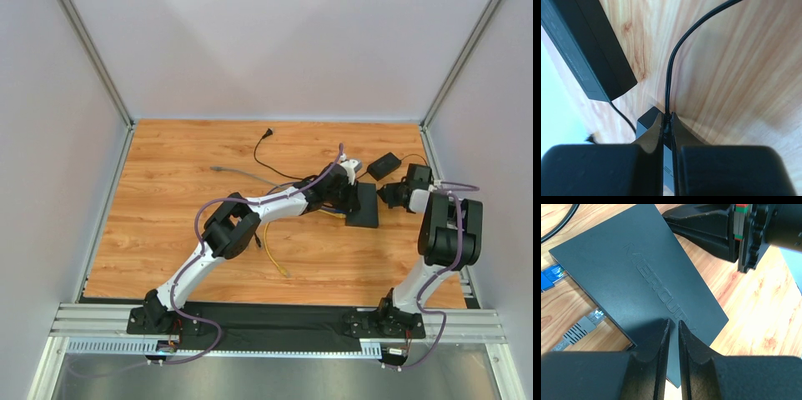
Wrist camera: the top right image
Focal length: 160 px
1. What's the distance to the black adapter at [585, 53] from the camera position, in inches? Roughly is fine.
5 in
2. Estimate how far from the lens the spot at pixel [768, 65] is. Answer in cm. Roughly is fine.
8 cm
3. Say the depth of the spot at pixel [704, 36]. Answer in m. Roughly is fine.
0.09 m
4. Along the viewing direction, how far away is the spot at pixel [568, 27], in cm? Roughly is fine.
12 cm
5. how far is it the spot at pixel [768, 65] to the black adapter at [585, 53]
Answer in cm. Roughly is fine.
13 cm
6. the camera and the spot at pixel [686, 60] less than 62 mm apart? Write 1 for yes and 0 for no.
0
